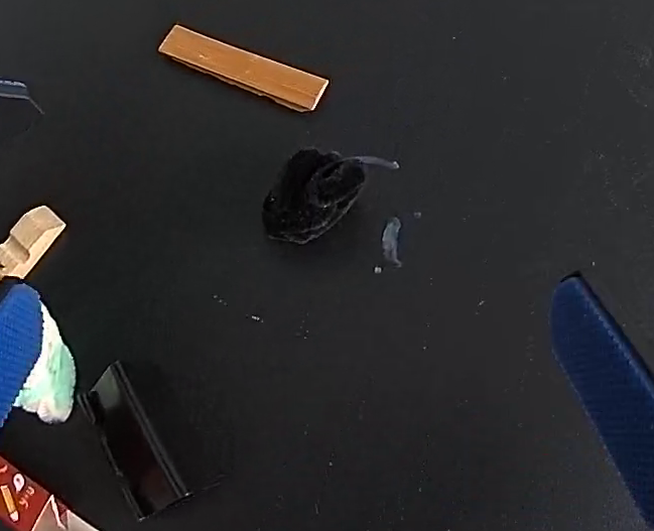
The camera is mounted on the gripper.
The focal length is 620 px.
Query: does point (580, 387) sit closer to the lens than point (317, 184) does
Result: Yes
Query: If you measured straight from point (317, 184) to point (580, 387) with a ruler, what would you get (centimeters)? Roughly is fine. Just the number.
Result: 8
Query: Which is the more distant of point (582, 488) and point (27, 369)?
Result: point (582, 488)
